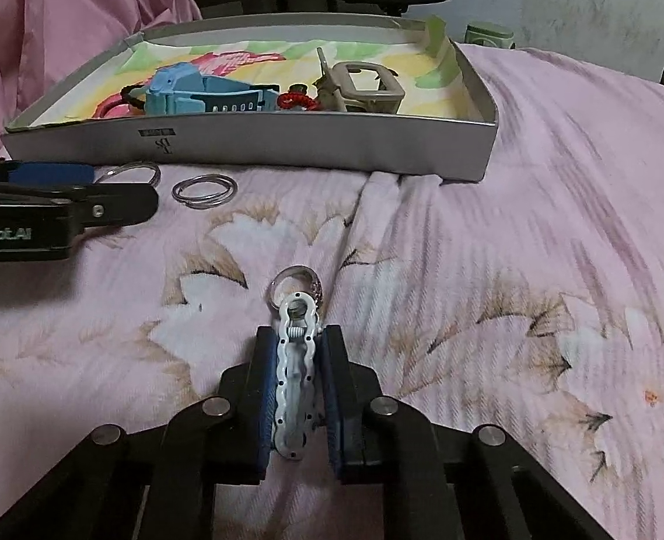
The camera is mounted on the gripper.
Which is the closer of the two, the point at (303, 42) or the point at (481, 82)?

the point at (481, 82)

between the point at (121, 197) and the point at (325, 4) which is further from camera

the point at (325, 4)

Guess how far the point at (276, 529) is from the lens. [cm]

7.8 cm

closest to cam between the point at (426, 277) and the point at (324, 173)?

the point at (426, 277)

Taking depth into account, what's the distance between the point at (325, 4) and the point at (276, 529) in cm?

216.7 cm

